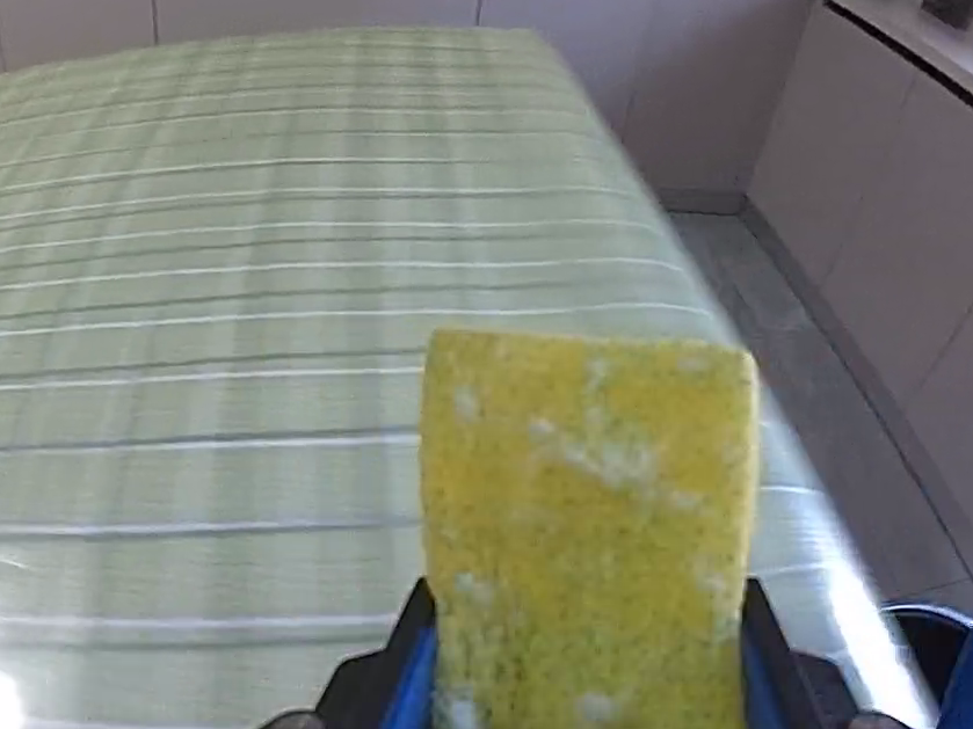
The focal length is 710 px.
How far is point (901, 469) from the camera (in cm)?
148.0
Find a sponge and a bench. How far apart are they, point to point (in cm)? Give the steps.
Sponge: pixel (590, 610), depth ≈ 10.6 cm
Bench: pixel (79, 323), depth ≈ 24.1 cm
Difference across the image ≈ 22.2 cm
Depth difference = 24.1 − 10.6 = 13.5 cm
Distance = √(difference across the image² + depth difference²) = √(22.2² + 13.5²) = 26.0 cm
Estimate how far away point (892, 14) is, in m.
1.417
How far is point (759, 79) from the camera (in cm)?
171.3
